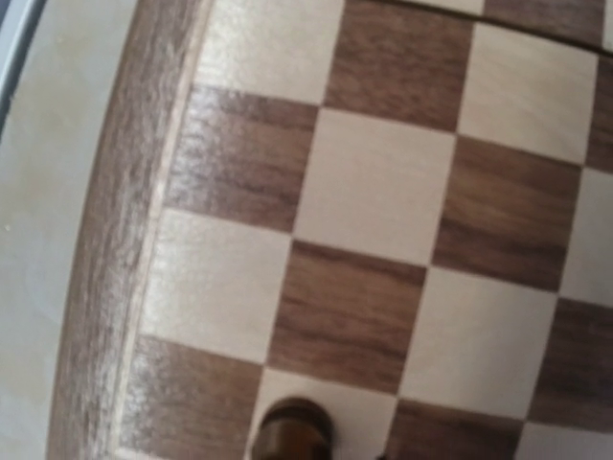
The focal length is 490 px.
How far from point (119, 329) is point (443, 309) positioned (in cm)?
7.5

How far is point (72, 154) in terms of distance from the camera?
0.14m

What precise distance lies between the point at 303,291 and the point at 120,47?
0.09m

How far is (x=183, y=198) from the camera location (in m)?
0.11

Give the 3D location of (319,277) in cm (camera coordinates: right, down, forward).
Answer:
(0.4, 1.0, 10.6)

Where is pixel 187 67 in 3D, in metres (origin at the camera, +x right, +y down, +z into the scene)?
(-0.027, -0.038, 0.110)

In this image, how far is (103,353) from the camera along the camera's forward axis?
0.362 feet

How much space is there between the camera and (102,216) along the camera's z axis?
0.364ft

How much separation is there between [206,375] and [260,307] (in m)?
0.02

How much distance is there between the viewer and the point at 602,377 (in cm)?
10.0

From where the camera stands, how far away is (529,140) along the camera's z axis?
4.03 inches

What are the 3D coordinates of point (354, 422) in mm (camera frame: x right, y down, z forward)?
(12, 43, 105)

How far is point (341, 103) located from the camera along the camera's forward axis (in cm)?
10.6

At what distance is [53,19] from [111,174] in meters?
0.07

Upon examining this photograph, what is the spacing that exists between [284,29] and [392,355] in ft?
0.25

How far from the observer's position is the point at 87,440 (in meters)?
0.11

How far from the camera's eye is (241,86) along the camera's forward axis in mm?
108

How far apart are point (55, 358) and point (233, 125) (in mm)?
92
